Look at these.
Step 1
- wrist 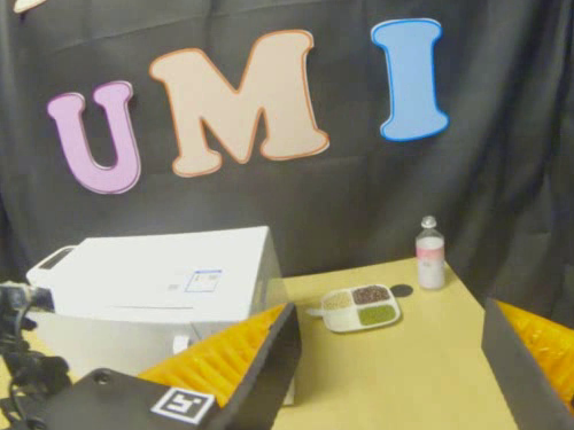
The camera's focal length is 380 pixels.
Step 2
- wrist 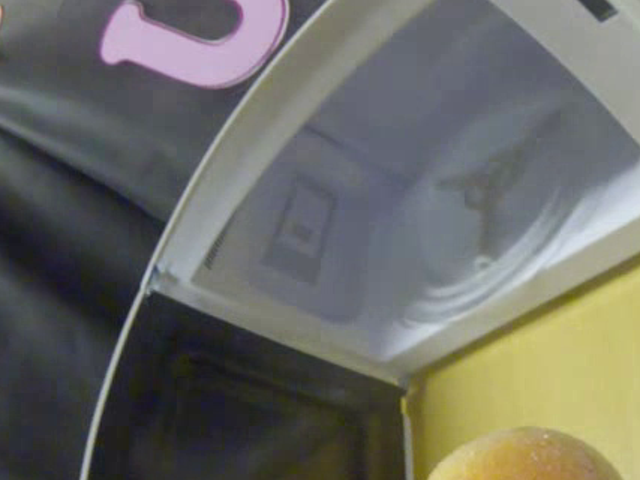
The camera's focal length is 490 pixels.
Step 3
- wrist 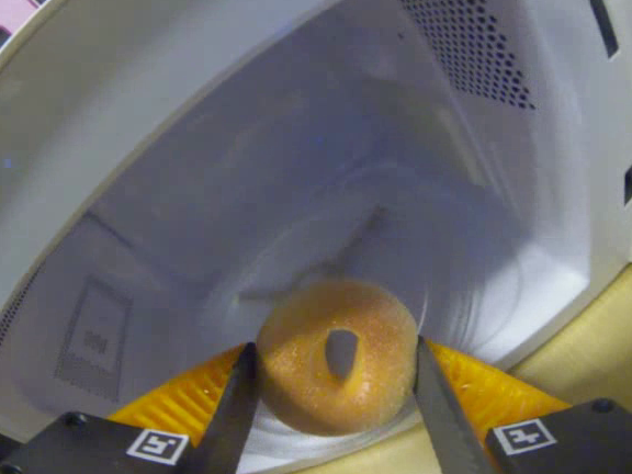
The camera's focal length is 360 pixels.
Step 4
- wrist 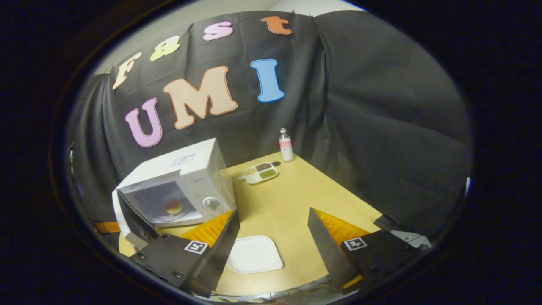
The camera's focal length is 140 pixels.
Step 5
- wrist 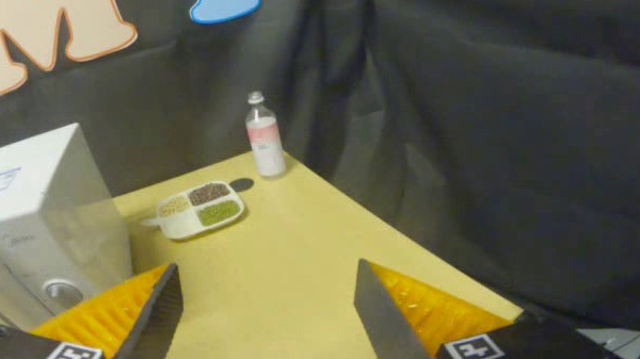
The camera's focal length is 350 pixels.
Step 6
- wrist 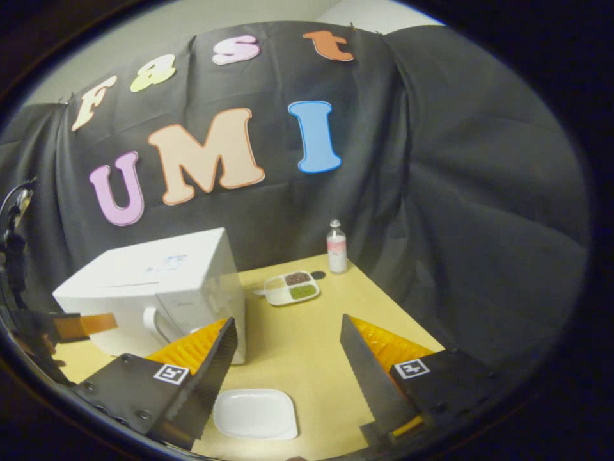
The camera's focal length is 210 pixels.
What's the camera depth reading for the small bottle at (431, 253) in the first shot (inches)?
27.1 inches.
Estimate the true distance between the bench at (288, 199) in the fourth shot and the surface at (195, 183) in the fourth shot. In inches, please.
12.1 inches.
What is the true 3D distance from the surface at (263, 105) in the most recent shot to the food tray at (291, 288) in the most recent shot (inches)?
26.3 inches.
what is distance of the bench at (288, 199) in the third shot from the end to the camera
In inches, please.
17.5 inches.
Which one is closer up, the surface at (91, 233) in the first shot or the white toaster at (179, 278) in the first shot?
The white toaster at (179, 278) in the first shot.
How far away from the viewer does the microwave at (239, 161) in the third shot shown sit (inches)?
11.0 inches.
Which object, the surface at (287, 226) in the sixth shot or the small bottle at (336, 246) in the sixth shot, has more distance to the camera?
The surface at (287, 226) in the sixth shot.
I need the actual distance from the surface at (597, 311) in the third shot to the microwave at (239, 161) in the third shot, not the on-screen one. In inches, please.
11.5 inches.
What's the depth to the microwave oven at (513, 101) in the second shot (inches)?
15.9 inches.
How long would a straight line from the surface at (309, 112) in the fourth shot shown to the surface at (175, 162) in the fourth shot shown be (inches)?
30.6 inches.
